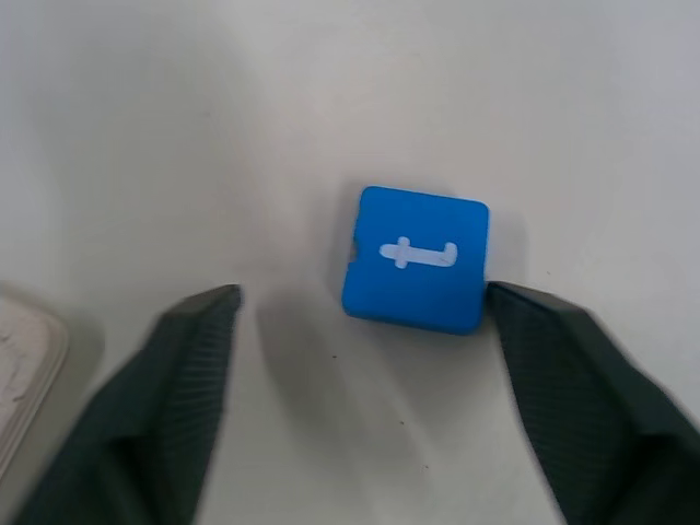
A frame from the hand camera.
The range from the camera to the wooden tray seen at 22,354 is 0.103 metres.
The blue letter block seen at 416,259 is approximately 0.030 metres in width.
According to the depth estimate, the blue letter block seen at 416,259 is 0.101 metres from the camera.
